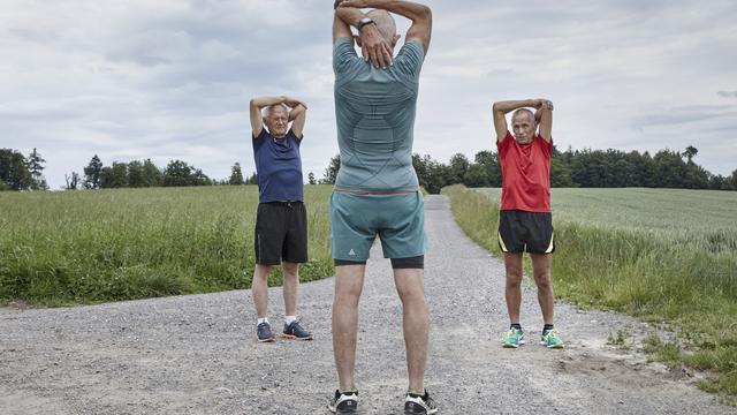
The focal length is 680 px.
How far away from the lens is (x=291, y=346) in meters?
6.01

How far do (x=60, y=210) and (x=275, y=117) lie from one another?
14.9 meters

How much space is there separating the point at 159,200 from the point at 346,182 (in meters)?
27.6

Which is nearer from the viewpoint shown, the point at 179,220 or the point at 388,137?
the point at 388,137

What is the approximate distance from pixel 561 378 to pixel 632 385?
49 cm

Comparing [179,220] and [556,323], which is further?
[179,220]

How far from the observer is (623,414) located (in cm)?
419

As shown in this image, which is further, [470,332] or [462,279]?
[462,279]

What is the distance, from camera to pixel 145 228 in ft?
36.8

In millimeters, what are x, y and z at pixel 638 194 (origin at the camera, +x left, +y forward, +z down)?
(-16733, 41875, -821)

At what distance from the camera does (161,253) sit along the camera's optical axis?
10359 millimetres

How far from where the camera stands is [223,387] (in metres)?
4.68

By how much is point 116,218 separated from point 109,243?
429 centimetres

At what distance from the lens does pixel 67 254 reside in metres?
9.78

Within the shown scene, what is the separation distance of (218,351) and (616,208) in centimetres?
2378

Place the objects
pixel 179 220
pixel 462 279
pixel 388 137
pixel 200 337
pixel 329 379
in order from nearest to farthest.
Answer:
pixel 388 137 → pixel 329 379 → pixel 200 337 → pixel 462 279 → pixel 179 220

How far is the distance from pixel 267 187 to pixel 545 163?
252cm

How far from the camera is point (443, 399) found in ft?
14.4

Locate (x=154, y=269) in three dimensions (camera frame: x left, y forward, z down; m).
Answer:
(3.10, 9.82, 0.90)

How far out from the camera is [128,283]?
9.32m

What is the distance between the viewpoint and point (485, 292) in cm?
907

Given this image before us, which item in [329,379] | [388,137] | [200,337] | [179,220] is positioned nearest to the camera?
[388,137]

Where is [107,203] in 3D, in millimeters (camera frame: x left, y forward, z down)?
(9287, 24062, -144)
